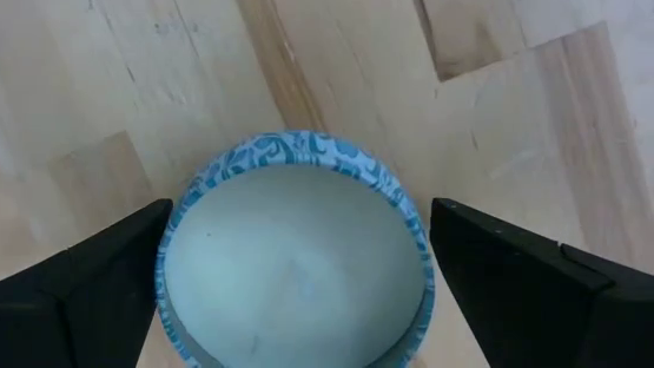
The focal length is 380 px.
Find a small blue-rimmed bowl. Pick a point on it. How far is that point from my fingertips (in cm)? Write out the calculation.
Where the fingertips would meet: pixel (312, 217), depth: about 10.9 cm
Small blue-rimmed bowl: pixel (262, 261), depth: about 8.6 cm
Forward = object depth - fingertip depth = 8.6 - 10.9 = -2.3 cm
Right of the fingertips: about -1.3 cm
Down from the fingertips: about 0.6 cm
Total distance = sqrt(forward^2 + right^2 + down^2) = sqrt((-2.3)^2 + (-1.3)^2 + 0.6^2) = 2.7 cm
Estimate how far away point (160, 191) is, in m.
0.113
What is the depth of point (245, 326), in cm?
8.8
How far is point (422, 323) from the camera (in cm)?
8.2
